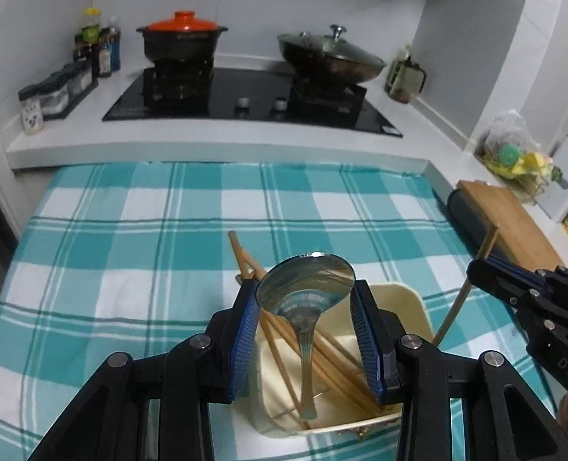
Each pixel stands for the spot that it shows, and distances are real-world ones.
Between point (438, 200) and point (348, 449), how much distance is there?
56.4 centimetres

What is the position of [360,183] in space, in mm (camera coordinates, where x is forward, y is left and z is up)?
(576, -160, 98)

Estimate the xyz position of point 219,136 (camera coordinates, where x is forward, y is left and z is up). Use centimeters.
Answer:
(51.7, 12.7, 17.9)

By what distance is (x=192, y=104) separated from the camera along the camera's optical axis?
1.938 ft

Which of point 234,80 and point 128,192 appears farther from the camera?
point 234,80

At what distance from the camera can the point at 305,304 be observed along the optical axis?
0.097 metres

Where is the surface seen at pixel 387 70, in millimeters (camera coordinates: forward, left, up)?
(978, -420, 660)

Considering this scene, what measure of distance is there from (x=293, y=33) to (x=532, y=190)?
0.949 metres

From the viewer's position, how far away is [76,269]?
12.77 inches

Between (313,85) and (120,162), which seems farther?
(313,85)

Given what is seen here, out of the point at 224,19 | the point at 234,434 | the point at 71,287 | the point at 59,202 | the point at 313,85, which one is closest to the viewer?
the point at 234,434

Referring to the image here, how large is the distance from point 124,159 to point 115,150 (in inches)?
1.08

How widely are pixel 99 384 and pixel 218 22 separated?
3.415 ft

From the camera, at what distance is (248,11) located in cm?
74.8

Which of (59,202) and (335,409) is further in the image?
(59,202)

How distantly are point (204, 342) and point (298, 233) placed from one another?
374 millimetres

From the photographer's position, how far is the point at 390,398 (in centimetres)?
6.2

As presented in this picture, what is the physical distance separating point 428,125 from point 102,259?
967mm

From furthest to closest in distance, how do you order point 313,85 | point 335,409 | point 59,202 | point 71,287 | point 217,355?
point 313,85 > point 59,202 > point 71,287 > point 335,409 > point 217,355

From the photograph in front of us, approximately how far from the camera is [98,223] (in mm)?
386

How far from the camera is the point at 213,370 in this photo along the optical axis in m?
0.072

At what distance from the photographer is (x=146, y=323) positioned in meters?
0.303

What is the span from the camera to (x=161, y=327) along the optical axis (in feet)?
0.999
